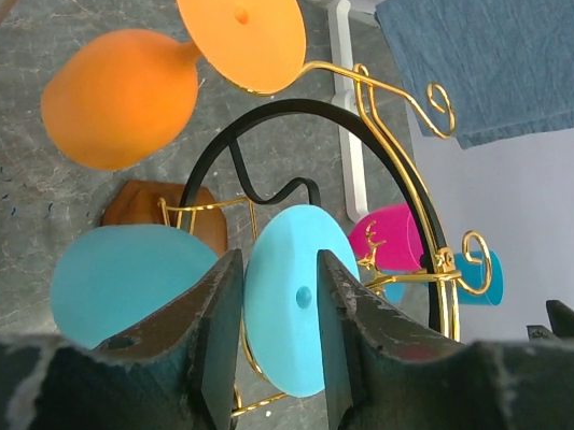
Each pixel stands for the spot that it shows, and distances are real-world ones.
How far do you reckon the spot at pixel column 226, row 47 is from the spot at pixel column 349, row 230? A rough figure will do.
500mm
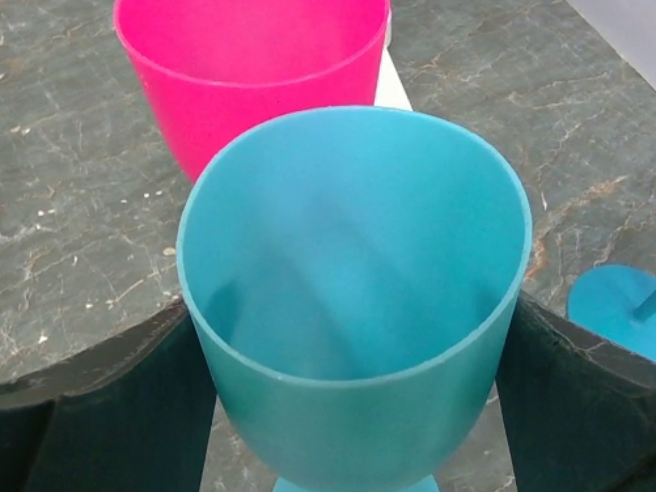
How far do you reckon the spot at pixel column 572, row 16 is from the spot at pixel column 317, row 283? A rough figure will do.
430mm
